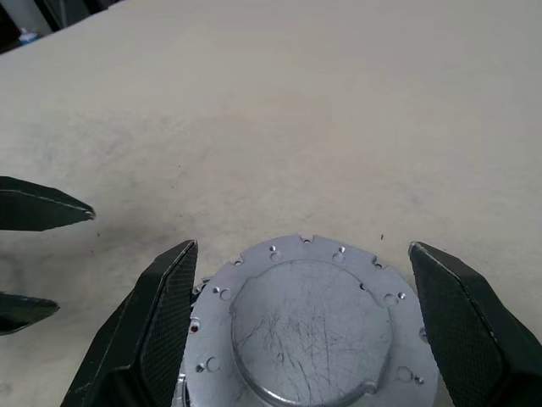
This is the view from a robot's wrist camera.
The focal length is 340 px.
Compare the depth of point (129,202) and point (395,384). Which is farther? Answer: point (129,202)
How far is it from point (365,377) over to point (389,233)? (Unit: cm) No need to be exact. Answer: 9
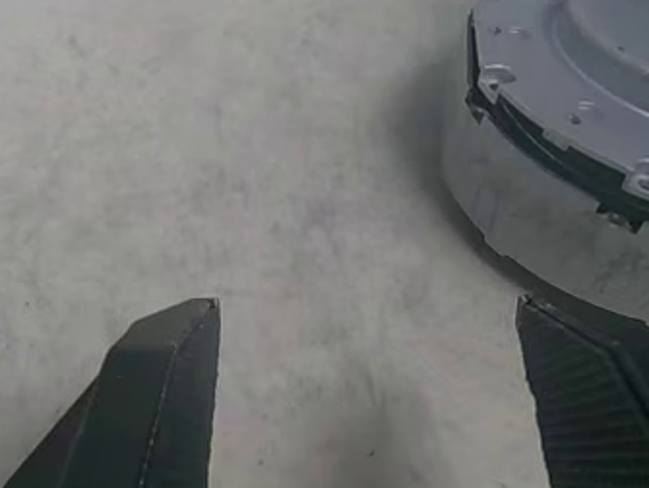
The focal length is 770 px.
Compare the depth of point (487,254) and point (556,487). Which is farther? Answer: point (487,254)
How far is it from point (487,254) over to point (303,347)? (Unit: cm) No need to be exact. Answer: 5
